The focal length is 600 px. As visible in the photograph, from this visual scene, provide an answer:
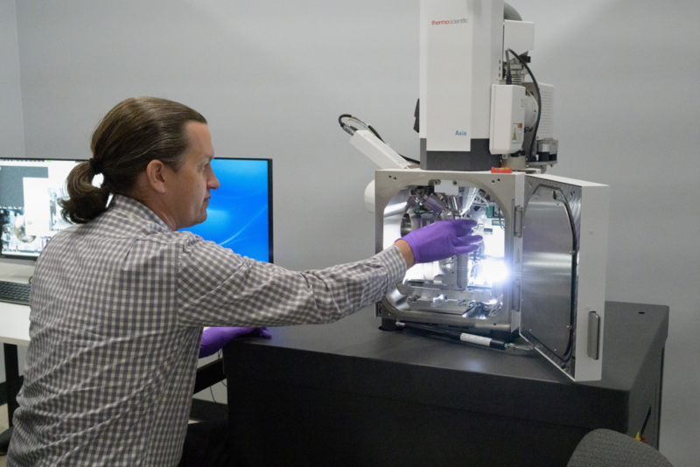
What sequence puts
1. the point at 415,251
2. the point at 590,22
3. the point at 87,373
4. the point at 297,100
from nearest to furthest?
the point at 87,373 < the point at 415,251 < the point at 590,22 < the point at 297,100

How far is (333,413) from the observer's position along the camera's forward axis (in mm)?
1277

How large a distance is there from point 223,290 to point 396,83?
118 cm

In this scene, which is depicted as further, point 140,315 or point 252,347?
point 252,347

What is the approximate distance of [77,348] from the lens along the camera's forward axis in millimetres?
1026

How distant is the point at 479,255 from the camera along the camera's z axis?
1.31 metres

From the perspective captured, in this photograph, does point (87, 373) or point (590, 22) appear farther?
point (590, 22)

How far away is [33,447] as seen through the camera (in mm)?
1051

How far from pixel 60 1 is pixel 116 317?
1.91 meters

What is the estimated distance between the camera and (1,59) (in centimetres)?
244

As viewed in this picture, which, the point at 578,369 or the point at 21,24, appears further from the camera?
the point at 21,24

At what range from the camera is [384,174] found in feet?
4.28

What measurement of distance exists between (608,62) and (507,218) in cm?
84

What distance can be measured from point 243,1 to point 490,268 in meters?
1.39

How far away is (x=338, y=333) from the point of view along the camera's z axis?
137 centimetres

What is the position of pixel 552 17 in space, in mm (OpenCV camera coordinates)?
(605, -644, 1788)

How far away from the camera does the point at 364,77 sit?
2018mm

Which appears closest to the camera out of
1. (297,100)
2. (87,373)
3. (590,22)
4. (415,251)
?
(87,373)

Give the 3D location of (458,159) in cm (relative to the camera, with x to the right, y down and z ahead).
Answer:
(23, -16, 126)

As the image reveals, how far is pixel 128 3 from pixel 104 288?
1.65 metres

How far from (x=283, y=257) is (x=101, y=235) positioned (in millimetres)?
1165

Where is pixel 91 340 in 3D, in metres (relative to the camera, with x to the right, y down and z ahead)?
(-0.44, 0.18, 1.02)

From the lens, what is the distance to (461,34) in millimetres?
1205
